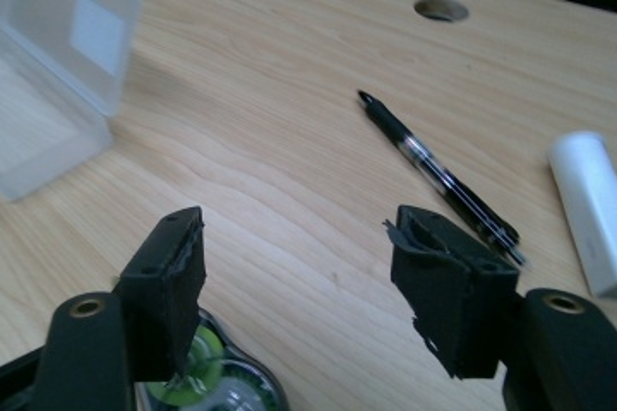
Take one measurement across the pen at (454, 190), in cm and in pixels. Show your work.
True span ≈ 14.0 cm
Endpoints: (358, 94), (525, 261)
Span in the image = √((525 − 358)² + (261 − 94)²) = 236 px
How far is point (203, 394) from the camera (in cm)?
13.2
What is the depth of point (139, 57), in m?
0.292
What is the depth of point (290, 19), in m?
0.327
